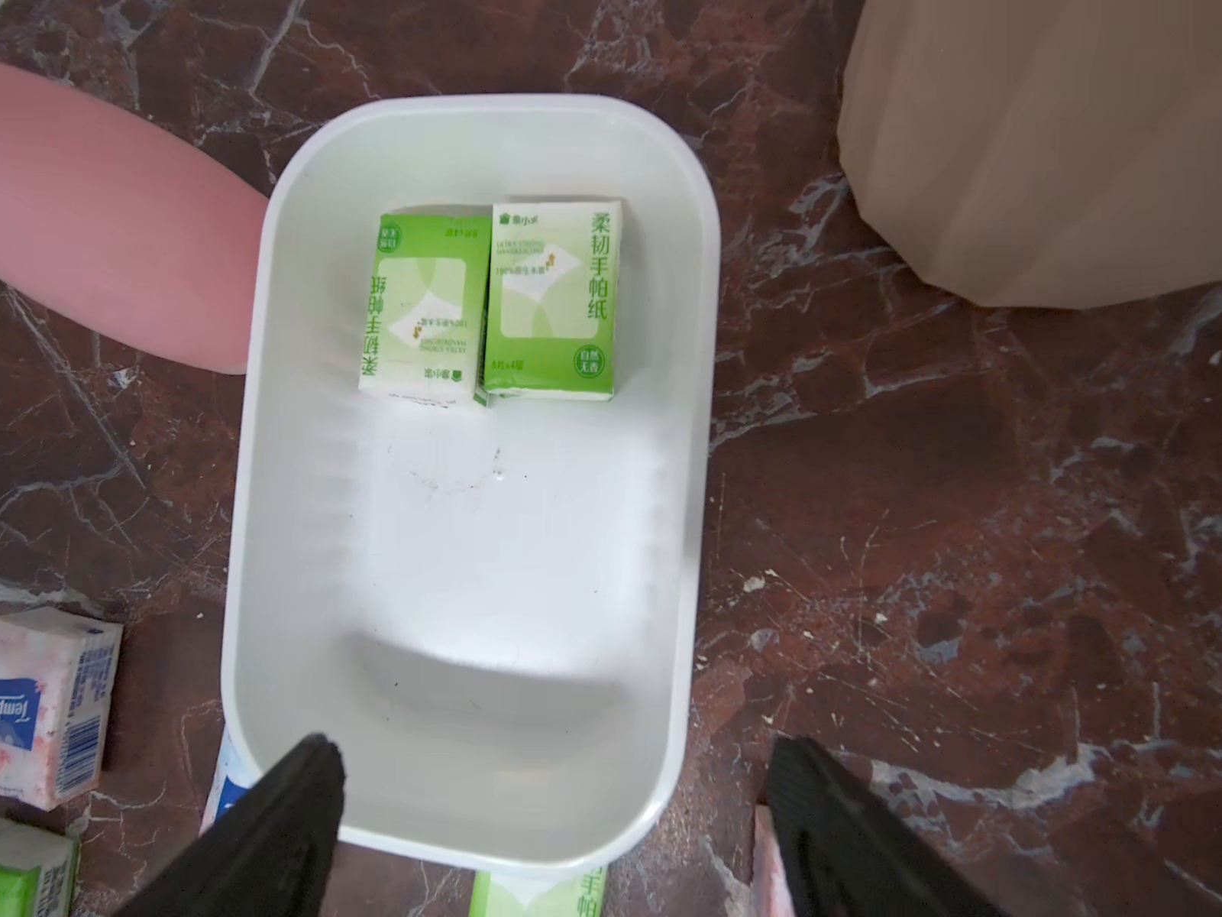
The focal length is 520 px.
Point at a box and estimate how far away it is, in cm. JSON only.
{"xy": [553, 259], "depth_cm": 20.8}
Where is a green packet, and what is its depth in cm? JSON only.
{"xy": [8, 870], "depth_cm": 24.1}
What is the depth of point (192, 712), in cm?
25.9
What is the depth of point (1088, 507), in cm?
20.8
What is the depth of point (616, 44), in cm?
24.2
